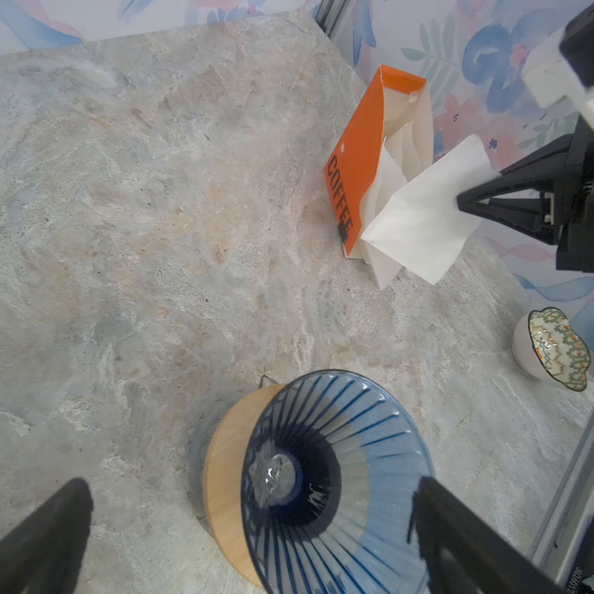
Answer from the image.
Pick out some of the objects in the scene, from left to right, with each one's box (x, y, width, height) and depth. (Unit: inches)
blue ribbed coffee dripper: [241, 370, 193, 224], 7.8 in
orange coffee filter box: [324, 65, 109, 203], 13.6 in
small patterned bowl: [512, 307, 79, 85], 17.5 in

